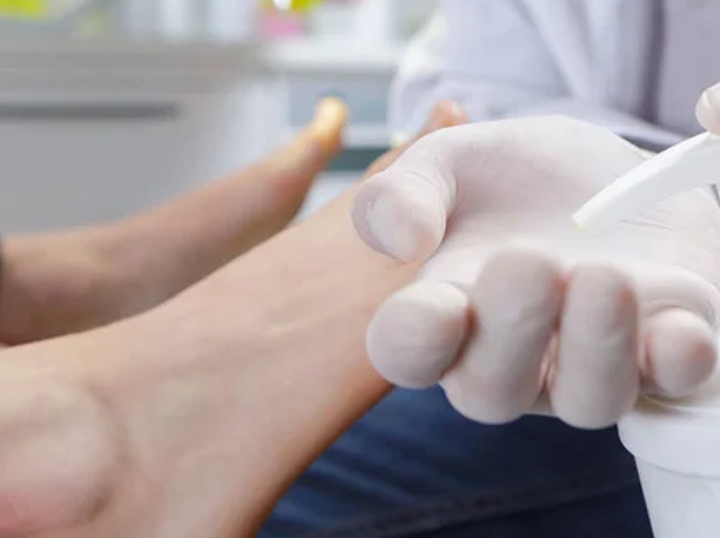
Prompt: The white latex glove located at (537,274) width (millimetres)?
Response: 107 millimetres

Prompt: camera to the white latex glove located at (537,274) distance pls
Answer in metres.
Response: 0.403 metres

